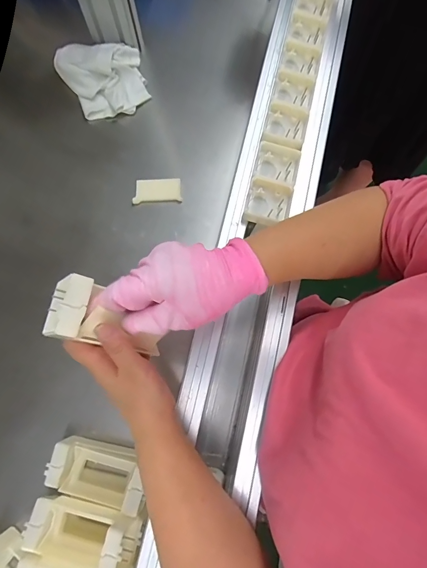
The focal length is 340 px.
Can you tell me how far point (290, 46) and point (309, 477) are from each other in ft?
1.671

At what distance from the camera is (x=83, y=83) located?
589 millimetres

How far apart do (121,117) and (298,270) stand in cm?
47.9

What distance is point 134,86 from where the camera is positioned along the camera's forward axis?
1.988 ft

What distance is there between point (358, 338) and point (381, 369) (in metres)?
0.032

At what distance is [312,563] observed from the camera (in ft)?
0.667

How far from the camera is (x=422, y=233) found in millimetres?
267

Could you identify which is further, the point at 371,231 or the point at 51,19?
the point at 51,19

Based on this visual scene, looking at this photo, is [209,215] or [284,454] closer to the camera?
[284,454]

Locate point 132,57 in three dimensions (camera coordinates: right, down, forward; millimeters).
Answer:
(-144, -405, 601)

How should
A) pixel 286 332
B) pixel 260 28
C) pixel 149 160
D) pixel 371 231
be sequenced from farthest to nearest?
pixel 260 28 → pixel 149 160 → pixel 286 332 → pixel 371 231

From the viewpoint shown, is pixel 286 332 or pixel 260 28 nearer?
pixel 286 332

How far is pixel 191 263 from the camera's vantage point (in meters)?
0.269

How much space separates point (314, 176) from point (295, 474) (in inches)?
13.00

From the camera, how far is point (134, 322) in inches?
10.80

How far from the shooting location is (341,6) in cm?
50.8

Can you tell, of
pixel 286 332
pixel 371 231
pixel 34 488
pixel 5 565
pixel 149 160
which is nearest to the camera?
pixel 371 231

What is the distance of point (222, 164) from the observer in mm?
572

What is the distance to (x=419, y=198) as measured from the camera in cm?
28.6

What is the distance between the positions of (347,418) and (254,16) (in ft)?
2.674

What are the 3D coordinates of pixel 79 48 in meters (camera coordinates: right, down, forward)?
(-0.233, -0.410, 0.585)

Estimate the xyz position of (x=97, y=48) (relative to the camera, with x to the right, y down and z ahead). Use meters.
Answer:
(-0.208, -0.421, 0.600)

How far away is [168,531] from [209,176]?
1.602ft
